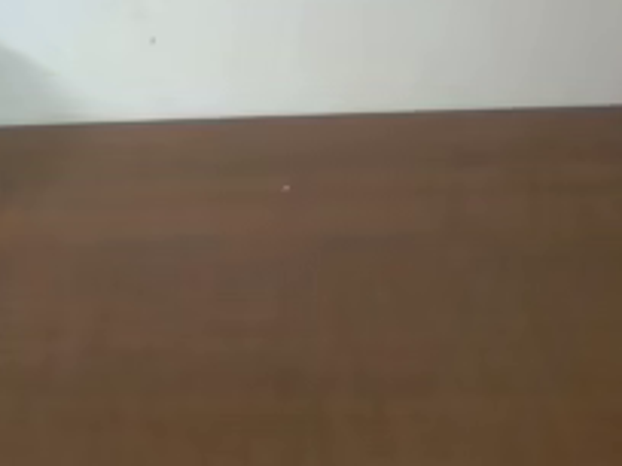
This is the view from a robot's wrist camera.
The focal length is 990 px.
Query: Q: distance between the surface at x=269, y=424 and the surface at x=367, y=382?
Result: About 4.6cm.
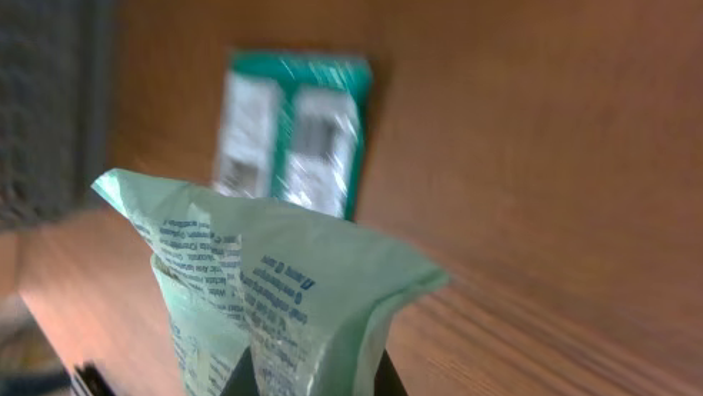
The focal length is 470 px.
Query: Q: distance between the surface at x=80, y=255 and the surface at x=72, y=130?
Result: About 19.4cm.
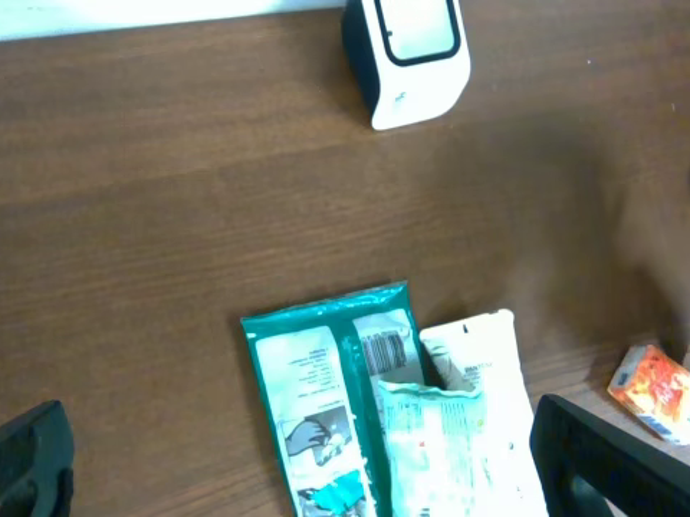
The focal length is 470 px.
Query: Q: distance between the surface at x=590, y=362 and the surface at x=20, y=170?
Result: About 51.9cm.
